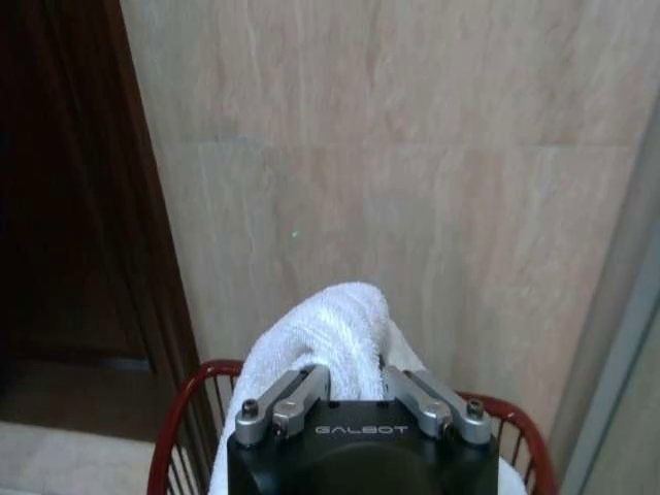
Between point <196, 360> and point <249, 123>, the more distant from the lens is point <196, 360>.
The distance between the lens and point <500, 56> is 11.1 inches.
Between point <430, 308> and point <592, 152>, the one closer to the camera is point <592, 152>.
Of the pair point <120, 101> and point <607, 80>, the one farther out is point <120, 101>.
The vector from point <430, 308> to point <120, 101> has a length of 14.4 inches.
